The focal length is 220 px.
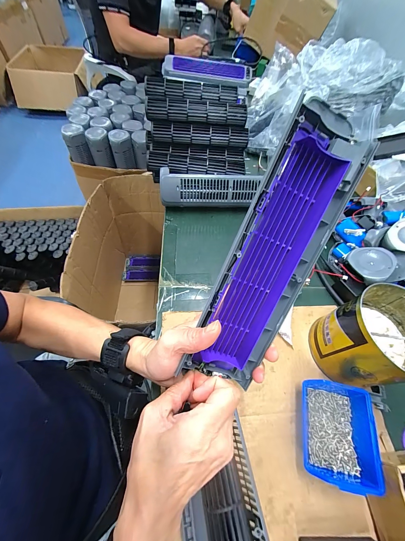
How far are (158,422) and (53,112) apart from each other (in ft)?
7.106

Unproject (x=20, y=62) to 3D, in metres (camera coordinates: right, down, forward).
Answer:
(-1.234, -1.412, 1.507)

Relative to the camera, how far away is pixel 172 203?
1.627 ft

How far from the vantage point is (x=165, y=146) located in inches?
20.63

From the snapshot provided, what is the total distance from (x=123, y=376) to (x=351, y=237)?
1.630 ft

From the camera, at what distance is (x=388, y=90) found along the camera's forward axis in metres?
0.641

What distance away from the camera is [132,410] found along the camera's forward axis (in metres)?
0.259

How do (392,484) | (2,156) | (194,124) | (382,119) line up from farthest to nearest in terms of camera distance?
(2,156) → (382,119) → (194,124) → (392,484)

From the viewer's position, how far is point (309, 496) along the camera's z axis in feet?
0.918

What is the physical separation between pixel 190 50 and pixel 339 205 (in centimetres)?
107.2

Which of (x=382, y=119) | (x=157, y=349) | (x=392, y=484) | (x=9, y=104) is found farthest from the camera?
(x=9, y=104)

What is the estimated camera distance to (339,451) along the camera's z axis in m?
0.293

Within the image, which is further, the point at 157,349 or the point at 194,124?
the point at 194,124

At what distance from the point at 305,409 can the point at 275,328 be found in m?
0.178

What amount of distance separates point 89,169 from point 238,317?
891mm

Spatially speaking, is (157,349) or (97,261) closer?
(157,349)

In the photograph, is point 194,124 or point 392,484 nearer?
point 392,484

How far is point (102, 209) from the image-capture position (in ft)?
2.822

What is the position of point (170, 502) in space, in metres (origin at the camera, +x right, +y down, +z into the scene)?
(-0.024, 0.174, 0.166)

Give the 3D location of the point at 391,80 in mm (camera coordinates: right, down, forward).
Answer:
(533, -536, 626)

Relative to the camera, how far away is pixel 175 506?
16.8 centimetres

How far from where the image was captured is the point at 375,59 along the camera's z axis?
62.0 cm

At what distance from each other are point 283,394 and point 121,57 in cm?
134.6
